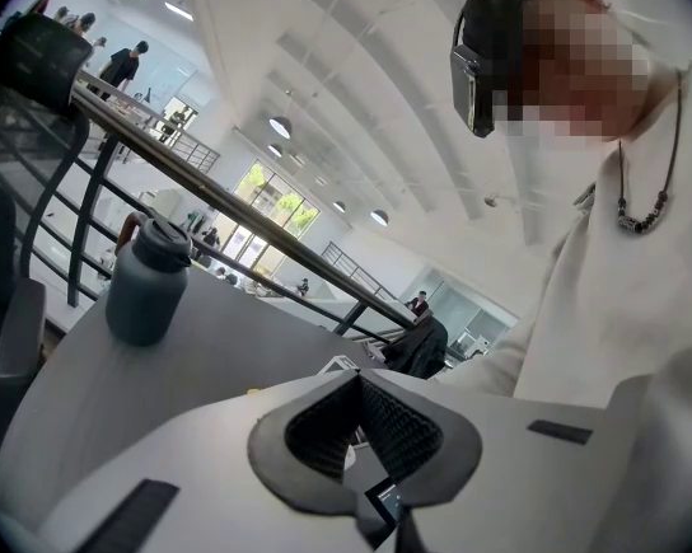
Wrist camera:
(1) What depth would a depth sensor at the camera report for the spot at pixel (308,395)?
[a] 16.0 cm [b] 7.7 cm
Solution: b
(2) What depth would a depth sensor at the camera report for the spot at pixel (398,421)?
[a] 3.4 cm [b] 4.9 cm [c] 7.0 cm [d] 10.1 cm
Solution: c
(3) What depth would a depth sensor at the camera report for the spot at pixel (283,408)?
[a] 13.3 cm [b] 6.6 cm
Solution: b
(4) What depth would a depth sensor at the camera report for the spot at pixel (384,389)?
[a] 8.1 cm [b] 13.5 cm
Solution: a
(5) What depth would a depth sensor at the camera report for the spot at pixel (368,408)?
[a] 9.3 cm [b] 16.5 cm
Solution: a
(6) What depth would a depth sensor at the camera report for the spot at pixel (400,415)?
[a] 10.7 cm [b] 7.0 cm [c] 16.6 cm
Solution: b
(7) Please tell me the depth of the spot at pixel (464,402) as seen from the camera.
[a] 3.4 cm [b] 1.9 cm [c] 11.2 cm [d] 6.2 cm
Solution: d
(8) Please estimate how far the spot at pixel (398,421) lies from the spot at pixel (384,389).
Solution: 1.6 cm.
